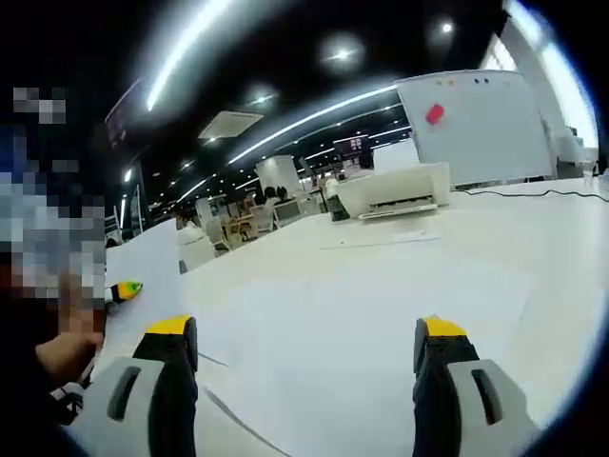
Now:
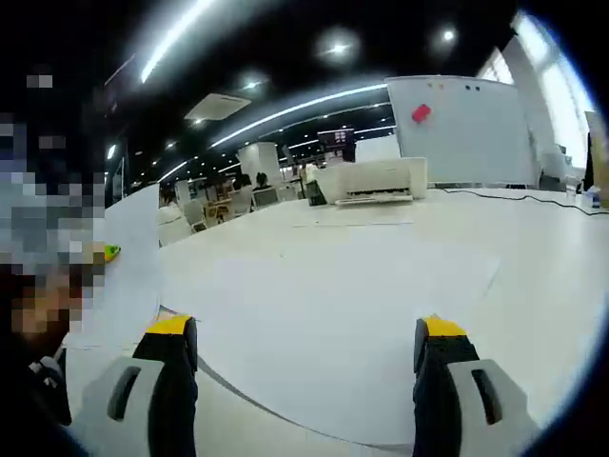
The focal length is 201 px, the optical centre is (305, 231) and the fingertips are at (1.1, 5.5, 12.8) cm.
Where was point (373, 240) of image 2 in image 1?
[401, 262]
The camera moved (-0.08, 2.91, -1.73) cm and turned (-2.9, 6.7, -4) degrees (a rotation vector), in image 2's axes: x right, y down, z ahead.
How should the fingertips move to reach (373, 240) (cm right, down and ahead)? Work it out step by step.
In image 1: (401, 262)
Lens distortion: too large to triangulate
Depth ~ 33.2 cm
Right of the camera ~ 11.8 cm
Down from the camera ~ 1.5 cm
From the fingertips = (right, down, depth) - fingertips = (11.8, 1.5, 33.2) - (1.1, 5.5, 12.8) = (10.7, -4.0, 20.4) cm
Between the fingers? no
